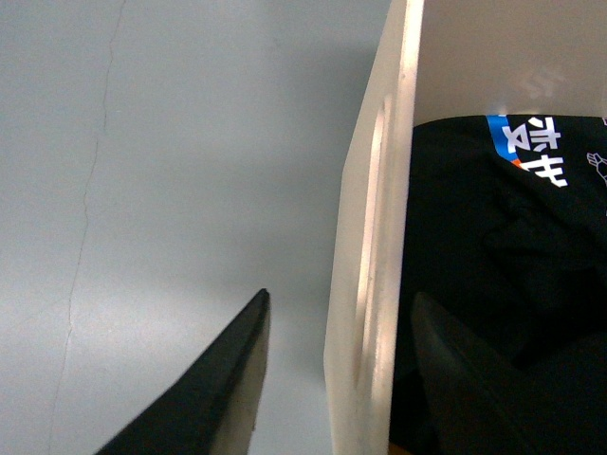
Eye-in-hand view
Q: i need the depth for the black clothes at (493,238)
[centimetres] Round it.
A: About 25 cm from the camera.
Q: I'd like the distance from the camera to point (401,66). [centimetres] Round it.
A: The camera is 8 cm from point (401,66).
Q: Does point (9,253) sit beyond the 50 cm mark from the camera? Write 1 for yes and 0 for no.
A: 0
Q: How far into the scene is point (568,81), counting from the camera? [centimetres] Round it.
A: 22 cm or so.
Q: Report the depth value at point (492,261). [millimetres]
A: Maybe 245 mm.
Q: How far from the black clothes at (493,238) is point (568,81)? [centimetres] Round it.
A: Estimated: 10 cm.
